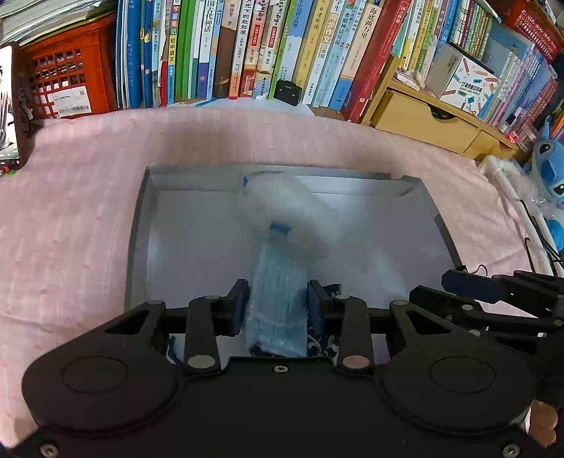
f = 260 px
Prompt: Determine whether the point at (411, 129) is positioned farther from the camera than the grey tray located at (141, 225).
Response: Yes

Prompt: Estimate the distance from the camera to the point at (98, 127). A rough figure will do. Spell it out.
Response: Two hundred fifty-nine millimetres

